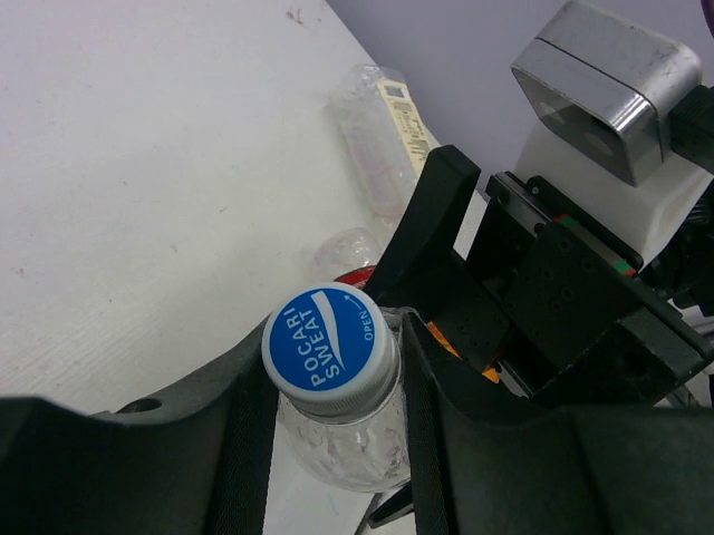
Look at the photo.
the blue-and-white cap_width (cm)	3.3
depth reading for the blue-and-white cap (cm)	11.5
